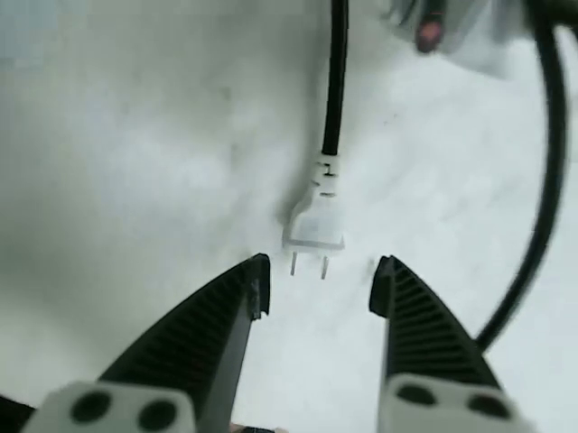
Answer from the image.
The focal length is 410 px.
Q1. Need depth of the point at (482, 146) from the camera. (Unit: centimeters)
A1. 14.5

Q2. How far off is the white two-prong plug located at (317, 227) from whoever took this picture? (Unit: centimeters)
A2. 15.6

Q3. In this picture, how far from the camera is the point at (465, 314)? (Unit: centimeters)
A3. 18.0

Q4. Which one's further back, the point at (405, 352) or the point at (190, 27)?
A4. point at (190, 27)

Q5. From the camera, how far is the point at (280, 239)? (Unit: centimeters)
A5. 16.7

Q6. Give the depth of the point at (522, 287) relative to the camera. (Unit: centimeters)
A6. 17.2

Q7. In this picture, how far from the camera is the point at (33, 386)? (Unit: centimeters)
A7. 21.8

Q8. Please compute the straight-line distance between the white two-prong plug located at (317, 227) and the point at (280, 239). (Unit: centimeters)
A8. 1.9

